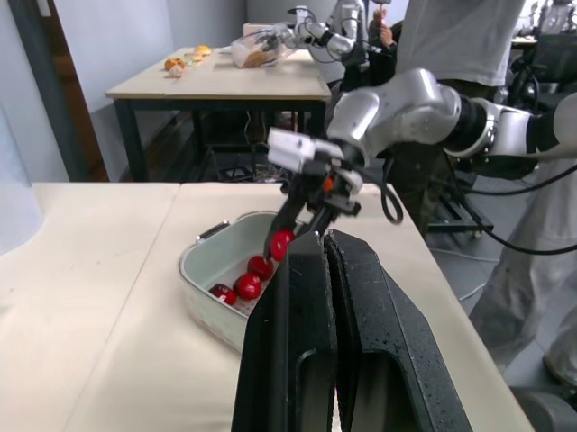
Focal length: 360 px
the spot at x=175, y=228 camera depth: 54 centimetres.
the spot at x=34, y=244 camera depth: 50 centimetres.
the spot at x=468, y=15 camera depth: 92 centimetres.
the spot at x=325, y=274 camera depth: 7 centimetres.
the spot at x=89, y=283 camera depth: 44 centimetres.
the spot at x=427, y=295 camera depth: 43 centimetres.
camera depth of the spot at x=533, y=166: 38 centimetres.
